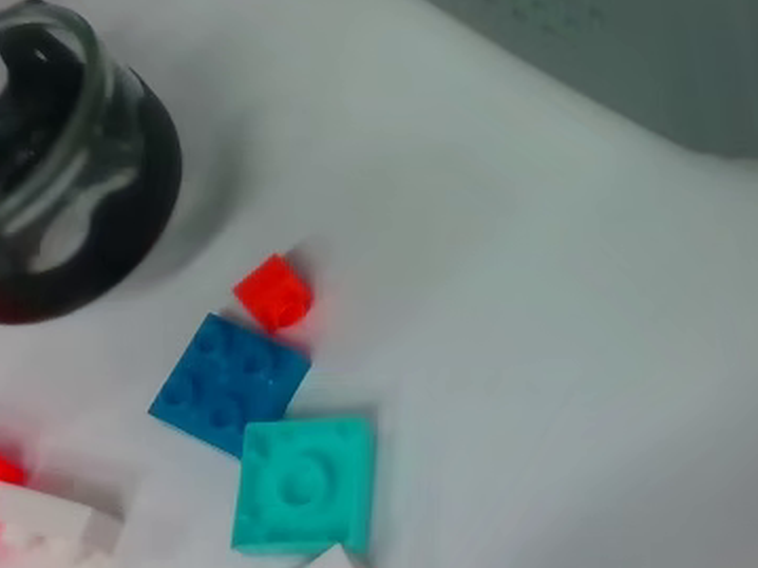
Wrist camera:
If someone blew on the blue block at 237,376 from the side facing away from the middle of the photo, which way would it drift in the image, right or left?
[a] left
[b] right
[b] right
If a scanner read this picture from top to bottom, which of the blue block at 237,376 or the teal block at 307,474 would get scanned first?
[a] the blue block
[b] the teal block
[a] the blue block
